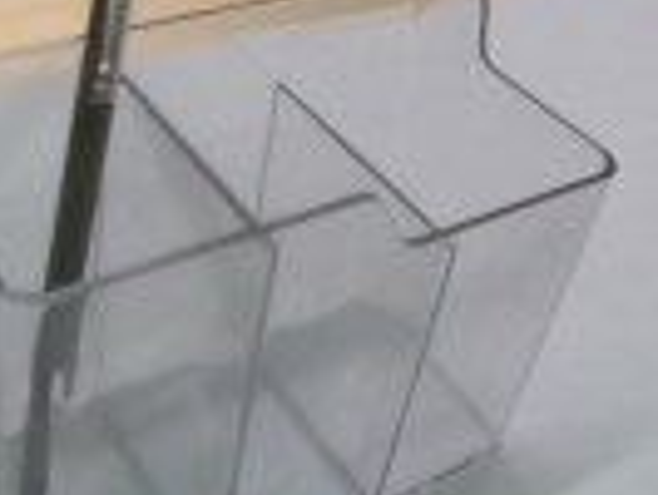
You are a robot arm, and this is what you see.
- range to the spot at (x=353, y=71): 236 millimeters
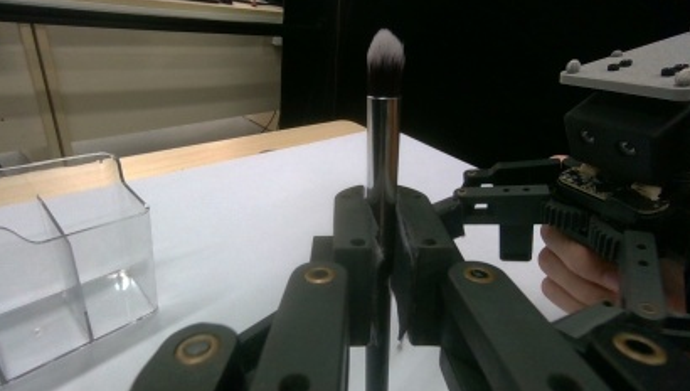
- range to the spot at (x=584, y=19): 910 millimeters
